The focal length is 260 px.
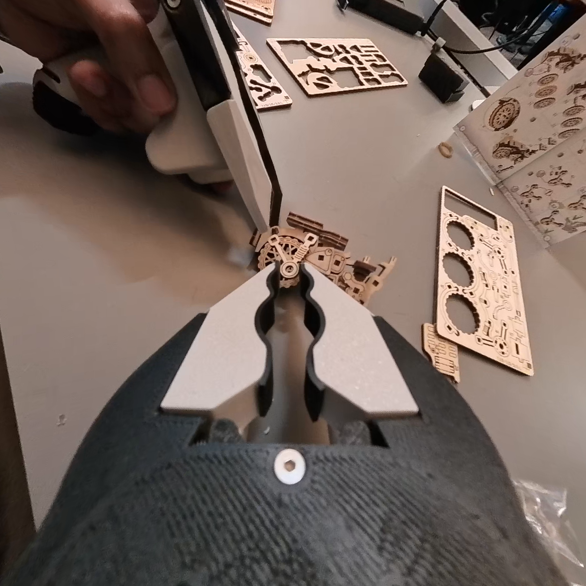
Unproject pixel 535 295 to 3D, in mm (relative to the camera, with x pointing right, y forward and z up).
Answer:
(228, 246, -2)

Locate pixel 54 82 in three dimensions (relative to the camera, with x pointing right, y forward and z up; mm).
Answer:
(-137, 145, 120)

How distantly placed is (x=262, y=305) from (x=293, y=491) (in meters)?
0.06

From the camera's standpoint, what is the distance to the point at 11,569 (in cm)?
9.9

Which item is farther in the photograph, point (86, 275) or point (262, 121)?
point (262, 121)

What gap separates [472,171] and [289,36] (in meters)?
0.27

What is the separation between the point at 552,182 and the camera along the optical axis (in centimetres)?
26.9

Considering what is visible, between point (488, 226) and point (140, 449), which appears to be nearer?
point (140, 449)

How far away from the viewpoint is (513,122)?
0.27 m

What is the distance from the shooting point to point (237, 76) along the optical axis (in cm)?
15.7

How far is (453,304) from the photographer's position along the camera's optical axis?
0.700 ft

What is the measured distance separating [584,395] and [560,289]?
0.10 meters

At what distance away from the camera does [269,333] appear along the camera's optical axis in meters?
0.16

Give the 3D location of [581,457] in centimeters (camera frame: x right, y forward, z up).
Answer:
(20.8, 19.2, -11.8)

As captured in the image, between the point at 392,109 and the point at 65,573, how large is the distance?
0.40 metres

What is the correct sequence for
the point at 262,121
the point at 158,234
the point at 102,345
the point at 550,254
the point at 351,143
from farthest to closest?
the point at 550,254
the point at 351,143
the point at 262,121
the point at 158,234
the point at 102,345

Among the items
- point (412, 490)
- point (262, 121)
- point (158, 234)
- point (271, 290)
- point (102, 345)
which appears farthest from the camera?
point (262, 121)

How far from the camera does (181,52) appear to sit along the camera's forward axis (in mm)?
118

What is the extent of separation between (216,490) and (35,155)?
22.4 cm

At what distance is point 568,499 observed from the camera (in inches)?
6.94

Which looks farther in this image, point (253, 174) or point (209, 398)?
point (253, 174)

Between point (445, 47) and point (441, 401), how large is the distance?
590 millimetres

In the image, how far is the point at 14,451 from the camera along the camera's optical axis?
0.370 ft
